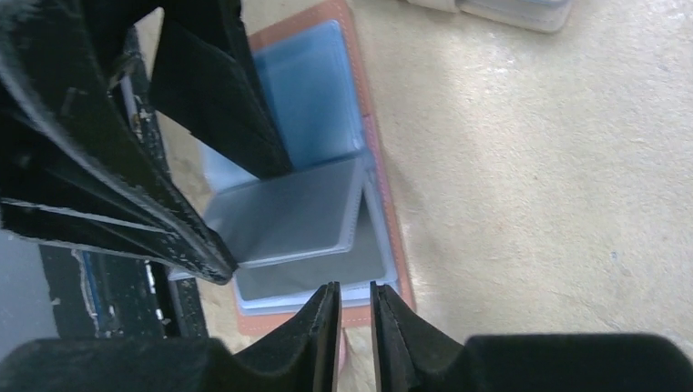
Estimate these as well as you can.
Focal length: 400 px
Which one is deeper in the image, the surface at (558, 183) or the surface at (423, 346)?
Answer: surface at (558, 183)
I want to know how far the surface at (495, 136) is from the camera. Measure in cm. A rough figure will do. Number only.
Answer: 17
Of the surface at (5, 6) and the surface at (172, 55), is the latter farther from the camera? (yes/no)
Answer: Yes
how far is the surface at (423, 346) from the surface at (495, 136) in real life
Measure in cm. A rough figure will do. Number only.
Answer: 11
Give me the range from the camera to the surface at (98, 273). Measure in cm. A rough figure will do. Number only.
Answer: 29
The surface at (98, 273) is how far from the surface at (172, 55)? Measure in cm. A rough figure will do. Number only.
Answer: 19
